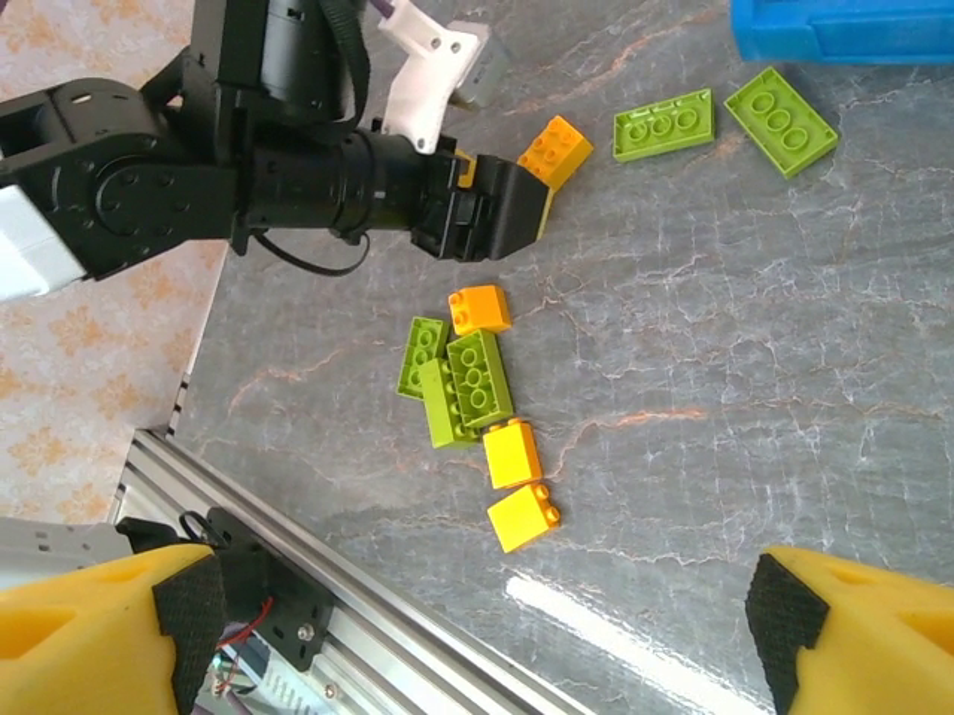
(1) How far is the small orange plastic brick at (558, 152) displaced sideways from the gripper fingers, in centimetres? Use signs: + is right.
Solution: 5.2
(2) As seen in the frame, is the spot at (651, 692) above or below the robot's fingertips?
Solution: Below
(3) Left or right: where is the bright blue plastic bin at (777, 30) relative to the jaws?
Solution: right
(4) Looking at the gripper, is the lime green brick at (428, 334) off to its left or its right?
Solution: left
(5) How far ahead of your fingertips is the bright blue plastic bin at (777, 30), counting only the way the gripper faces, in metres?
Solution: 0.280
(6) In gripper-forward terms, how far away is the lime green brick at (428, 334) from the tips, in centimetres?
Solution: 35.5
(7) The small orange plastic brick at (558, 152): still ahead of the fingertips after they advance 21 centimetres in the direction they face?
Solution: Yes
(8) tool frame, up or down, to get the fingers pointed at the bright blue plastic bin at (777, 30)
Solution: up
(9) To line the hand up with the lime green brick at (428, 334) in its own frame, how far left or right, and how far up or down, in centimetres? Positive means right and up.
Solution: (-4.4, -11.8)
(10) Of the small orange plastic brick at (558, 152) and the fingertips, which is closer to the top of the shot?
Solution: The small orange plastic brick at (558, 152)
